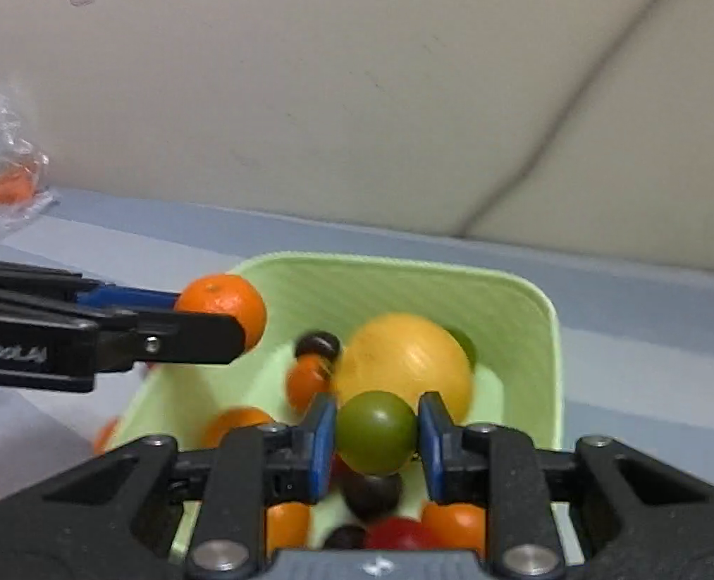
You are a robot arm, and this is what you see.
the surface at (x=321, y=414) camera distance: 11.7 cm
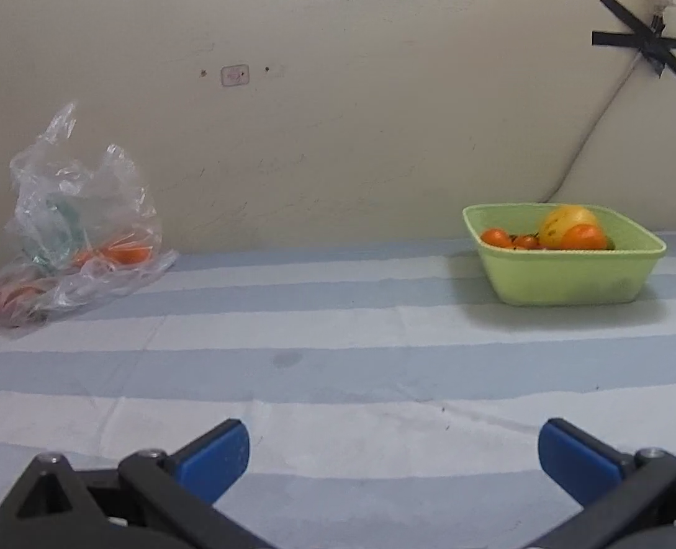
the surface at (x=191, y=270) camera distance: 53.2 cm
